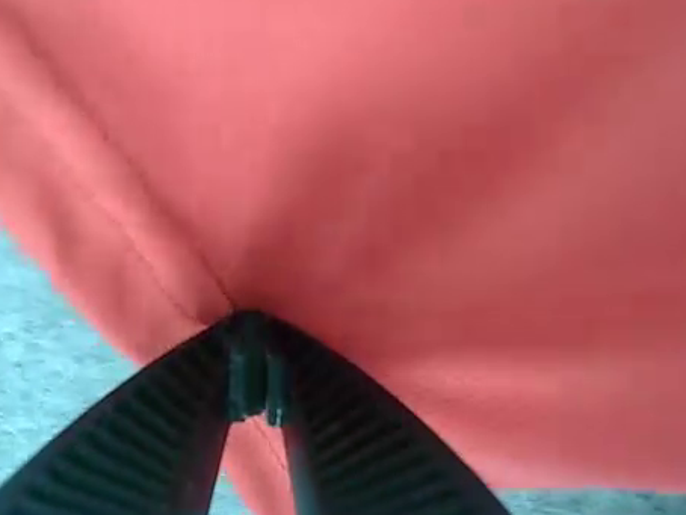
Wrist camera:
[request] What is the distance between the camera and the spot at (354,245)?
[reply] The camera is 12.2 cm from the spot at (354,245).
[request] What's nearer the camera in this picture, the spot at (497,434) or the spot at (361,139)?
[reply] That would be the spot at (361,139).
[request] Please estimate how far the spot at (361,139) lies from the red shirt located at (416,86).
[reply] Looks like 1.2 cm.
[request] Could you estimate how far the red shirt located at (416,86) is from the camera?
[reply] The red shirt located at (416,86) sits about 10.2 cm away.
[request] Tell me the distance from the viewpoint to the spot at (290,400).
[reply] The depth is 11.1 cm.
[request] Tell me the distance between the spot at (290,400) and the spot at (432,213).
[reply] Looks like 3.9 cm.
